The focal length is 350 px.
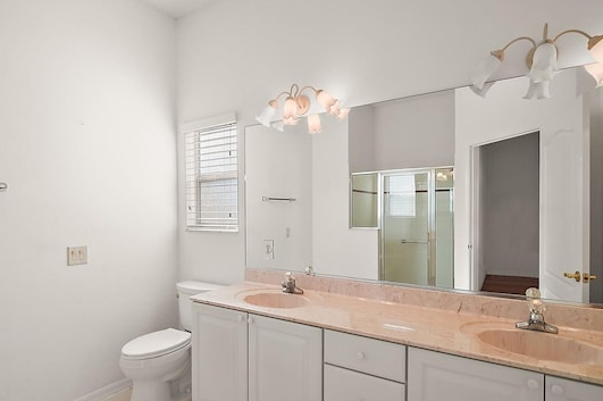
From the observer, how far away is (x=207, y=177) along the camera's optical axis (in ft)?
9.05

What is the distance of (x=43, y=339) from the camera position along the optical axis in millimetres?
2021

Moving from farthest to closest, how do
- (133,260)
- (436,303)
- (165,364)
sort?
1. (133,260)
2. (165,364)
3. (436,303)

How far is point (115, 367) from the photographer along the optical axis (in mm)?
2396

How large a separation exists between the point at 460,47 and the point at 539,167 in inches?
27.0

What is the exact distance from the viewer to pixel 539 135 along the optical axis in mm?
1601

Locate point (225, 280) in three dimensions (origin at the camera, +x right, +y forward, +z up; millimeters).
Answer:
(-575, 2595, -600)

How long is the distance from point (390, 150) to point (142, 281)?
201 centimetres

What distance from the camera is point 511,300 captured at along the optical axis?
1.61m

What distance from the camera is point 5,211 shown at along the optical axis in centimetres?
188

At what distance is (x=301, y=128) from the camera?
227 cm

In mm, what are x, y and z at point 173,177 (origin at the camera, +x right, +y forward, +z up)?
(-1067, 2866, 186)

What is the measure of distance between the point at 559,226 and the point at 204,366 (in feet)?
6.16

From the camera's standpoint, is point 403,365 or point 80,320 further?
point 80,320

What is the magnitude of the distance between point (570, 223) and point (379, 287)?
0.89m

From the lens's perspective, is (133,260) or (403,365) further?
(133,260)

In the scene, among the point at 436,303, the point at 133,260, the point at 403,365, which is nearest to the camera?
the point at 403,365

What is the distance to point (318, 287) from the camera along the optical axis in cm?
216

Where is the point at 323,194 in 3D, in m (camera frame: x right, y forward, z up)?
(0.13, 2.16, 0.03)

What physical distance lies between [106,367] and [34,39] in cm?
215

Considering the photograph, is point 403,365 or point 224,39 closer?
point 403,365

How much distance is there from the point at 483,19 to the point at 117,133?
2.33m

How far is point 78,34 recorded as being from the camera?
2258 mm
